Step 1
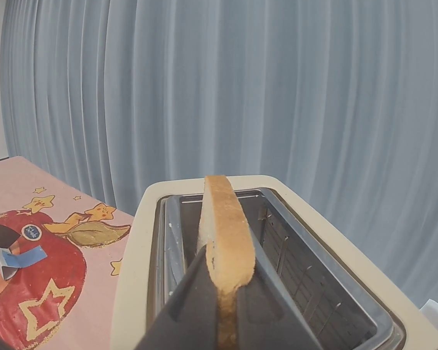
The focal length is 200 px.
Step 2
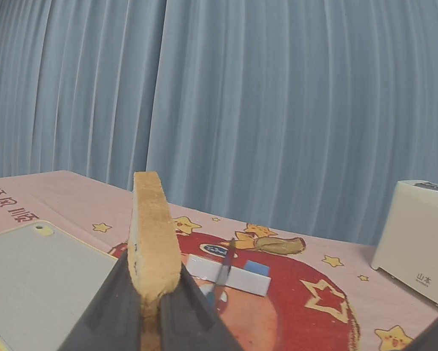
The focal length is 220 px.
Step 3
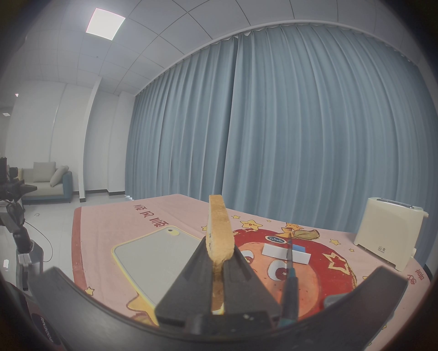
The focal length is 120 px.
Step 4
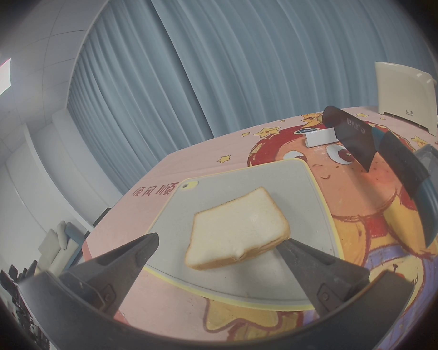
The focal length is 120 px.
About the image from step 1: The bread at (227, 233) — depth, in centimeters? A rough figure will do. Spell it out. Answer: Eight centimetres.
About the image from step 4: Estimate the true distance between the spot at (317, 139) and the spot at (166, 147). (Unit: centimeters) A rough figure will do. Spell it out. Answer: One hundred thirty-eight centimetres.
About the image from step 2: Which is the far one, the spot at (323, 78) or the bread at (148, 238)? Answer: The spot at (323, 78).
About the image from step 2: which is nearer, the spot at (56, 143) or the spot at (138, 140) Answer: The spot at (138, 140).
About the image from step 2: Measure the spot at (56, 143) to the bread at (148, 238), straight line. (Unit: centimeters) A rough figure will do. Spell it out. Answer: One hundred sixty-nine centimetres.
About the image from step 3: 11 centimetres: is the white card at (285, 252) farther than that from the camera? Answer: Yes.
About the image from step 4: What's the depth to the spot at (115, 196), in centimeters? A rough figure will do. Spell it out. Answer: Two hundred fifty-three centimetres.
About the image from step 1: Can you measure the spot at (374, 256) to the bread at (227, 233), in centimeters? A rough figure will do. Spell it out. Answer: One hundred one centimetres.
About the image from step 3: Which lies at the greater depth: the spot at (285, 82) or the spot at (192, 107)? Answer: The spot at (192, 107).
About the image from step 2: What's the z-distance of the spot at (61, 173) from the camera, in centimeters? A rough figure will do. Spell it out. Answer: Sixty-four centimetres.
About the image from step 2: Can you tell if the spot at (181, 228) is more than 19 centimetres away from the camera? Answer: Yes.
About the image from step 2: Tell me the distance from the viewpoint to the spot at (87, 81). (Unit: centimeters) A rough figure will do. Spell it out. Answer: One hundred eighteen centimetres.
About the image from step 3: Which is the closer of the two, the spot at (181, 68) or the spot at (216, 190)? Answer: The spot at (216, 190).
